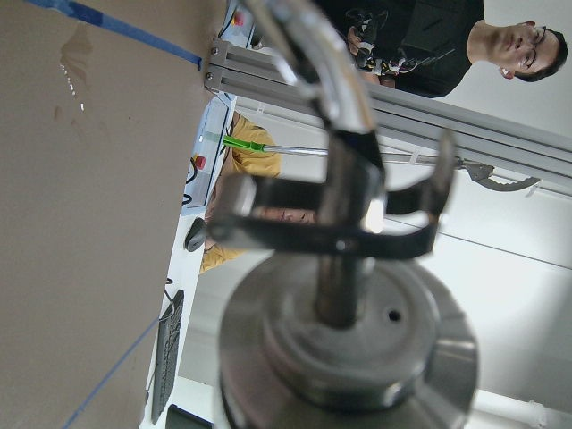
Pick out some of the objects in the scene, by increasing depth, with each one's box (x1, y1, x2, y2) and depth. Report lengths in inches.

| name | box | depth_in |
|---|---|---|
| green grabber tool | [223, 136, 539, 192] | 25.3 |
| black keyboard | [152, 290, 184, 424] | 44.8 |

